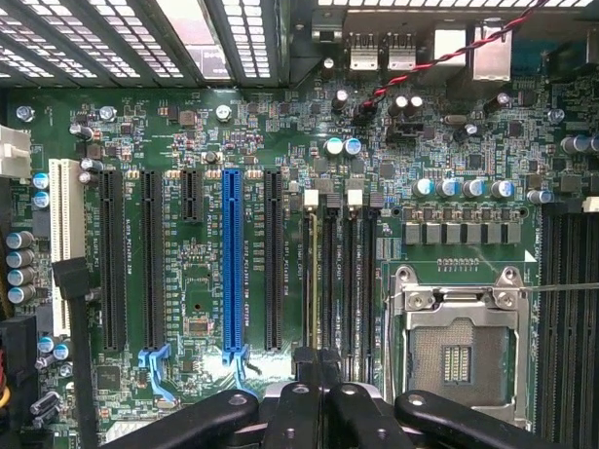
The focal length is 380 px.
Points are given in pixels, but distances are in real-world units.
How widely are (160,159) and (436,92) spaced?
0.480 feet

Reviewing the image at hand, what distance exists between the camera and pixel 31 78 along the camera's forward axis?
18.2 cm

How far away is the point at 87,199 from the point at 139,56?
0.080m

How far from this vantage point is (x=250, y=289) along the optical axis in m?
0.199

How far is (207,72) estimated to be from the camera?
0.177m

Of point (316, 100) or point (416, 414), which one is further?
point (316, 100)

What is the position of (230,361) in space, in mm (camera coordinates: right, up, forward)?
(-34, -68, 189)

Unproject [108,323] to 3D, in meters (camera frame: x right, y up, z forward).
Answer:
(-0.097, -0.050, 0.191)

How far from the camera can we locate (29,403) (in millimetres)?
191

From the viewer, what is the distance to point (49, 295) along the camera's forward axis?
0.645ft

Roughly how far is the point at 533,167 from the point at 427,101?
2.56 inches

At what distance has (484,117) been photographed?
199 millimetres

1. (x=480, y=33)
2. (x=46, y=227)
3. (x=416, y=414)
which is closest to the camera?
(x=416, y=414)

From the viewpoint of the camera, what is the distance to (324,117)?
0.197 m

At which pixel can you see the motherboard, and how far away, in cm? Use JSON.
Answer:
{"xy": [257, 147], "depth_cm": 19.7}

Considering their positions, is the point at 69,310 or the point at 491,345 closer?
the point at 69,310

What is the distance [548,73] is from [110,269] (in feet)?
0.810

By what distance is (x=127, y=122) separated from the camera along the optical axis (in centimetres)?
19.5
